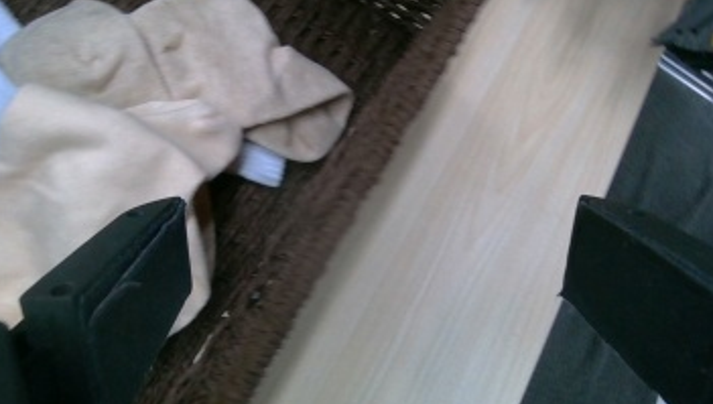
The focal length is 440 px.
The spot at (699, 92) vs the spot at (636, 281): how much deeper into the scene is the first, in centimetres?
About 113.2 cm.
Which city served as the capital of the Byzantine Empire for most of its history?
Constantinople served as the capital of the Byzantine Empire for most of its history.
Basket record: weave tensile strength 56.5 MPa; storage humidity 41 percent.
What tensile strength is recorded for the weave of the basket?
The recorded tensile strength of the weave is 56.5 MPa.
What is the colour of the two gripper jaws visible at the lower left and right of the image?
The two gripper jaws are black.
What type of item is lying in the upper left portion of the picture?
The items in the upper left appear to be socks.
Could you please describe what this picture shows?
The picture shows a gripper's two dark jaws above a brown woven basket containing beige socks, beside a pale wood-grained surface with dark grey fabric at the right.
